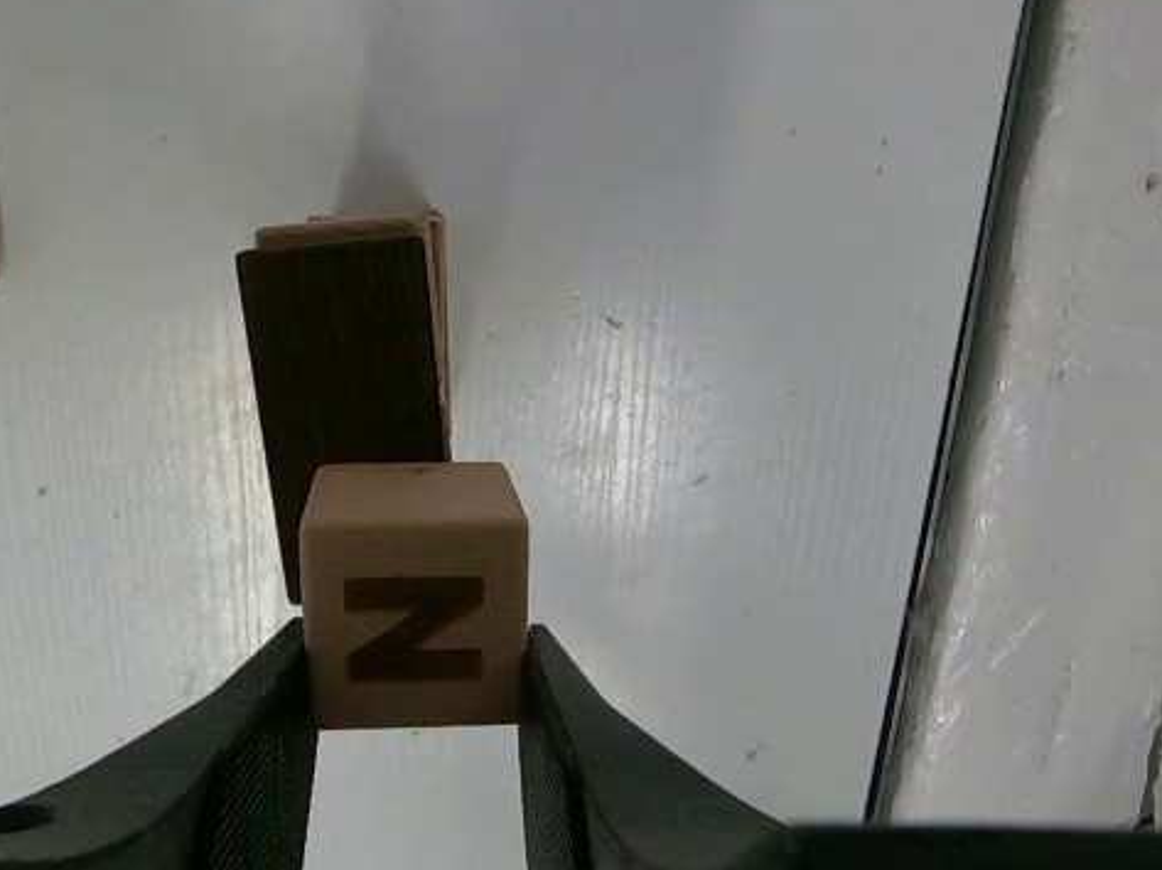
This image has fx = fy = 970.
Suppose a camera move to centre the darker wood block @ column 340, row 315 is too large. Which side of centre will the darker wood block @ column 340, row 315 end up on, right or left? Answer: right
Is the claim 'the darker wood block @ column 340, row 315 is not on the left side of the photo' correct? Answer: no
